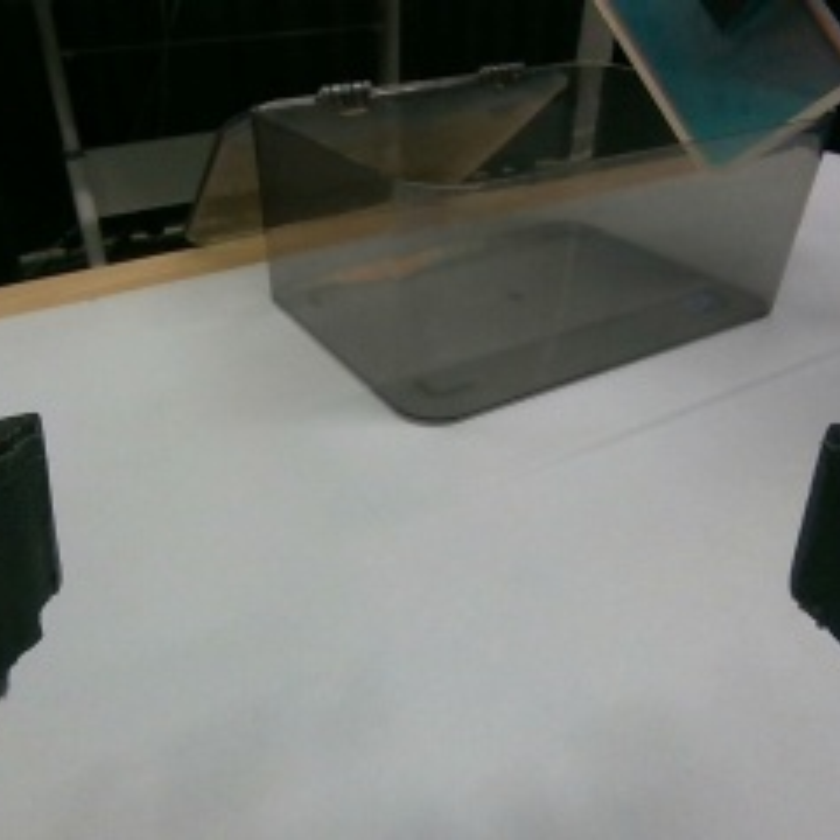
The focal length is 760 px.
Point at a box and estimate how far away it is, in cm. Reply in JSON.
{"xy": [516, 243], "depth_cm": 28.2}
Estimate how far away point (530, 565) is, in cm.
24.5
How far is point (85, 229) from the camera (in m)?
1.658
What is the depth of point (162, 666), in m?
0.216
